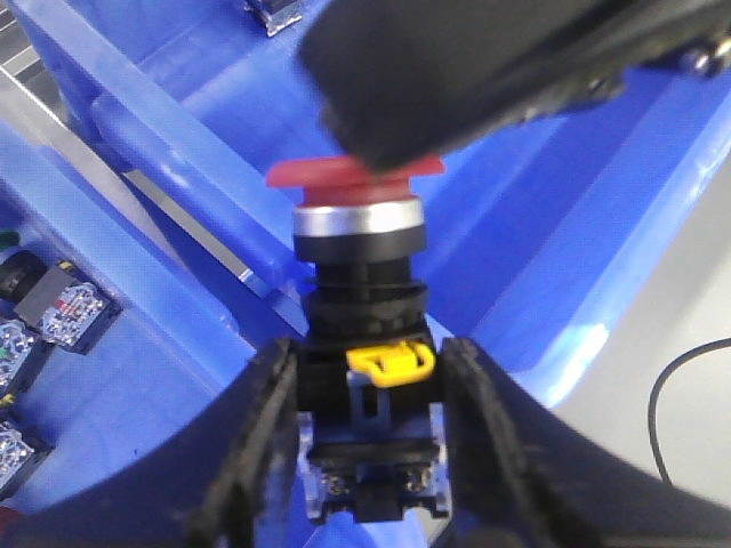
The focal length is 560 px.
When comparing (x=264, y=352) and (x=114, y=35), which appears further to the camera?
(x=114, y=35)

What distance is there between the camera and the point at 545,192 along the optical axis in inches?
16.47

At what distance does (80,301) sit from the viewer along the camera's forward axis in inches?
12.32

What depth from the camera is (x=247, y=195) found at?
0.694ft

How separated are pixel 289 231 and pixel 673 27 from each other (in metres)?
0.142

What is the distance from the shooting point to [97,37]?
225 millimetres

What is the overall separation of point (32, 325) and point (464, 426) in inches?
11.26

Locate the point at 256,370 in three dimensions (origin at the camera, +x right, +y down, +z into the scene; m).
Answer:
(-0.020, 0.022, 0.102)

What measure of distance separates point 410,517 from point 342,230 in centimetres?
12.1

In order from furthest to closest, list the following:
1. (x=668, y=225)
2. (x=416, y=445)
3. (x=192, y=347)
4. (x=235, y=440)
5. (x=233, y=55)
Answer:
(x=233, y=55)
(x=668, y=225)
(x=192, y=347)
(x=416, y=445)
(x=235, y=440)

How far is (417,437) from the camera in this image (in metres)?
0.109

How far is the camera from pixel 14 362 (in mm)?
299

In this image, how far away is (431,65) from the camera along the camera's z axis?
0.280 feet

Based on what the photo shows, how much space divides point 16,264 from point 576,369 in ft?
0.956

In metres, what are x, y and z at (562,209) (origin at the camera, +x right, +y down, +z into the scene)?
(0.144, -0.029, 0.414)

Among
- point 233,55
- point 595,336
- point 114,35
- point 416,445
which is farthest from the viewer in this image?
point 233,55

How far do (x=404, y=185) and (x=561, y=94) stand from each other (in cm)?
3.4

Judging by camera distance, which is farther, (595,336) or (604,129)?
(604,129)

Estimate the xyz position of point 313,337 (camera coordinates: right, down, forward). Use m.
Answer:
(-0.011, 0.018, 0.112)

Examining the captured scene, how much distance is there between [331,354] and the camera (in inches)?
4.28

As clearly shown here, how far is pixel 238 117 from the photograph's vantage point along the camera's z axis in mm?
400

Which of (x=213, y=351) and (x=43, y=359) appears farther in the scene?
(x=43, y=359)

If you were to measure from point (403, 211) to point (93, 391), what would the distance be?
11.21 inches
